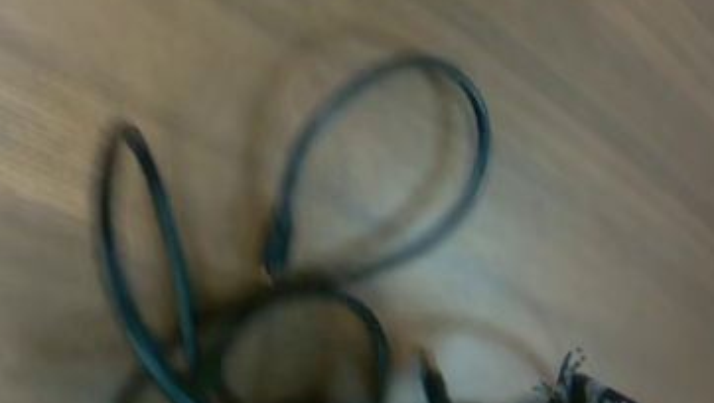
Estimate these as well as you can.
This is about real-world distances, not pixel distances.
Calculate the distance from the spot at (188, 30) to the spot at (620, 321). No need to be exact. About 0.32 meters.
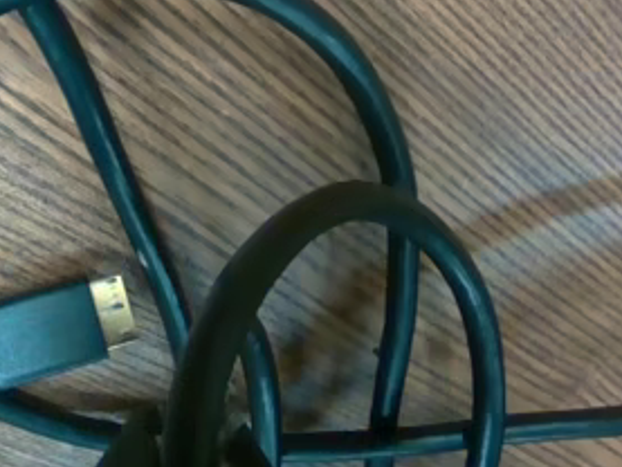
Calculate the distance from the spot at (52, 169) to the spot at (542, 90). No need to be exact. About 0.10 meters.
